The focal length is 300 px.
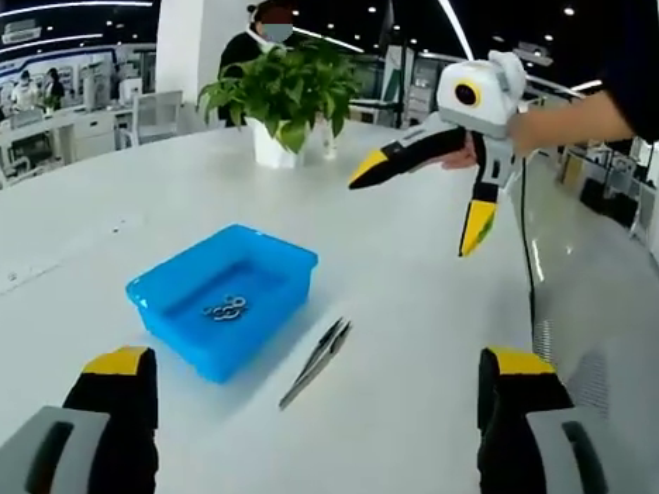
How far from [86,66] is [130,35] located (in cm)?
104.6

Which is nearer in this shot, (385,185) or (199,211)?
(199,211)

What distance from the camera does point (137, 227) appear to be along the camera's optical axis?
1.354ft

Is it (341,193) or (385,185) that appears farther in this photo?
(385,185)

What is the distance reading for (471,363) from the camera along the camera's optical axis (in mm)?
262

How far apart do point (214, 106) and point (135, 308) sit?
0.494 m

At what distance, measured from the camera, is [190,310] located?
0.934 feet

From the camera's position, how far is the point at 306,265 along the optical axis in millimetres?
299

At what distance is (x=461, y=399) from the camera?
0.225 metres

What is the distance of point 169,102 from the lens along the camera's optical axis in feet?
6.834

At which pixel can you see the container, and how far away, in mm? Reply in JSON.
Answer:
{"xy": [266, 283], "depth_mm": 344}

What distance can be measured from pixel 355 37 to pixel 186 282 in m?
5.404

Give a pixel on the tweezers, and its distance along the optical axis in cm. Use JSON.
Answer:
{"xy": [318, 362], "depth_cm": 25.8}

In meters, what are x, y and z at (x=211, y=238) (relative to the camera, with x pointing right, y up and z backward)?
(-0.133, 0.008, -0.319)

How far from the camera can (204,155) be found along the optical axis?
31.98 inches

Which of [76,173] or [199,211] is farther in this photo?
[76,173]

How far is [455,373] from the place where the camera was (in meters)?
0.251

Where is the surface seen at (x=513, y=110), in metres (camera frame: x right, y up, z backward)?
(0.176, 0.123, -0.220)

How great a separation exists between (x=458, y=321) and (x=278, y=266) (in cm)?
22.0
